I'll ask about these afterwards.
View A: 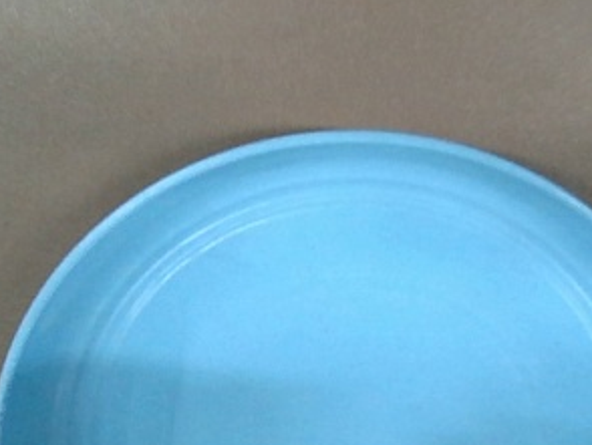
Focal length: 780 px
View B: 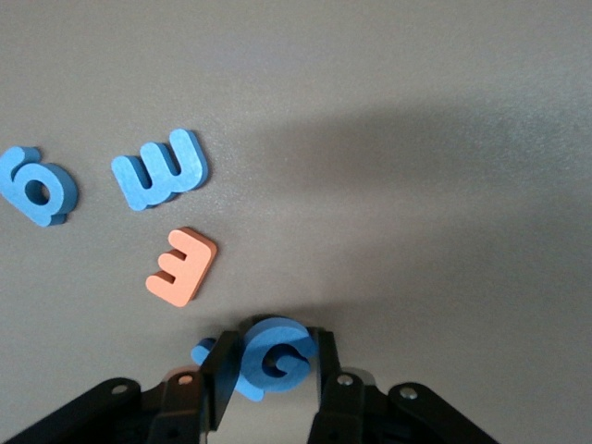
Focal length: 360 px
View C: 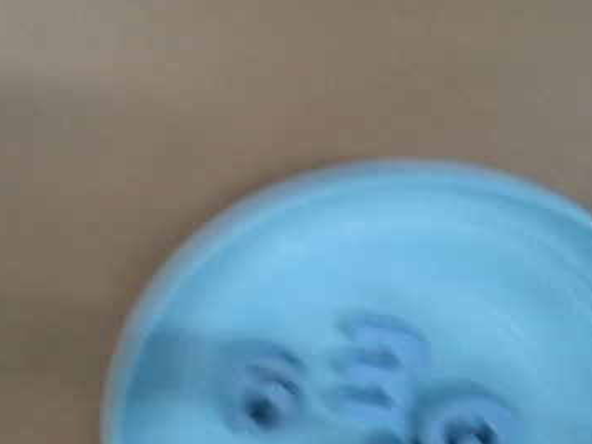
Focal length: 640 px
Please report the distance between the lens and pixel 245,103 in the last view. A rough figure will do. approximately 236 millimeters
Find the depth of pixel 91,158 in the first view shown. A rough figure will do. approximately 199 millimeters
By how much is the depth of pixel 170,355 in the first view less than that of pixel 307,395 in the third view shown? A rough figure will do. 35 millimeters
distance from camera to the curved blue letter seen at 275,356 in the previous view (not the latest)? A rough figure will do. approximately 149 millimeters
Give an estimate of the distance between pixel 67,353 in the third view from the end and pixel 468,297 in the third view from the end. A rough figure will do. approximately 102 millimeters
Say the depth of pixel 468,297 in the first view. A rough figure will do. approximately 194 millimeters
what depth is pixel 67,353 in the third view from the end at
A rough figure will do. approximately 201 millimeters
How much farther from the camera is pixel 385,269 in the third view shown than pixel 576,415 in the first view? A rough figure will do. 39 millimeters
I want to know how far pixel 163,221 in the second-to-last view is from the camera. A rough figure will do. approximately 150 millimeters
